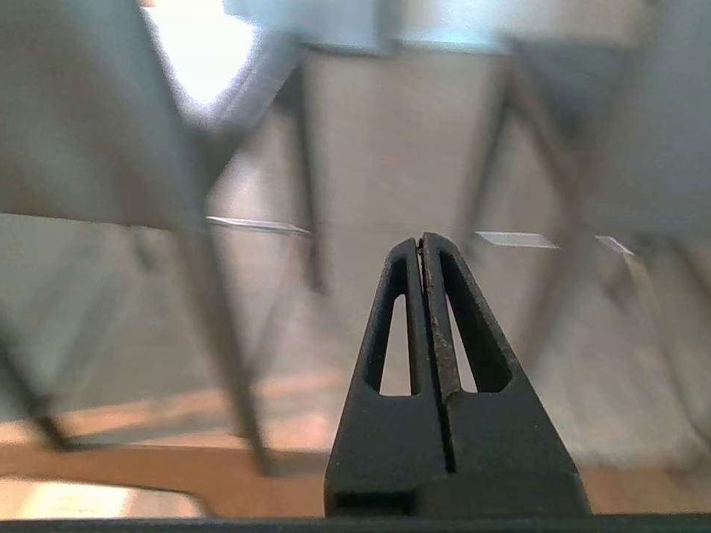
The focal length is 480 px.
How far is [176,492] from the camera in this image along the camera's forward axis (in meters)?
0.825

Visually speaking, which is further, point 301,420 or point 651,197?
point 301,420

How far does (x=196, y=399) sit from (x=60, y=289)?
0.426 m

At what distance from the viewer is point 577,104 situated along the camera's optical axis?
591mm

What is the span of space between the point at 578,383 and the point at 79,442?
38.06 inches

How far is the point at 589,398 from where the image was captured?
36.95 inches

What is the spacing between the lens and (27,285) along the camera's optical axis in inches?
38.96

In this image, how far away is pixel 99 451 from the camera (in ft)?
2.861

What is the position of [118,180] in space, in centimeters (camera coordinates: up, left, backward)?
(7.3, 19.8, -41.3)

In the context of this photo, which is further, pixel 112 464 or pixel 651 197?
pixel 112 464

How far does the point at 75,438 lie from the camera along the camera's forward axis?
34.97 inches

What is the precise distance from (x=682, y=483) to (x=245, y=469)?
2.572 feet

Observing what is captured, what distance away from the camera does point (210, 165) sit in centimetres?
40.7

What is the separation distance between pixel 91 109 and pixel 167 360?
74.5 cm

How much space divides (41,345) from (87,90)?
2.848 ft

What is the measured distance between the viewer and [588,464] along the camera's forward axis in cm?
84.6

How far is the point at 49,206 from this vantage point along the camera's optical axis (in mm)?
451

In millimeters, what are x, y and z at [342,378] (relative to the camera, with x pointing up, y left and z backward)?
(-232, 24, -991)

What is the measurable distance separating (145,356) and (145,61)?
31.95 inches

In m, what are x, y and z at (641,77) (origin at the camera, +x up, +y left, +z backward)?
(0.140, -0.212, -0.338)

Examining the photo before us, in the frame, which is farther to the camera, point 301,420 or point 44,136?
point 301,420
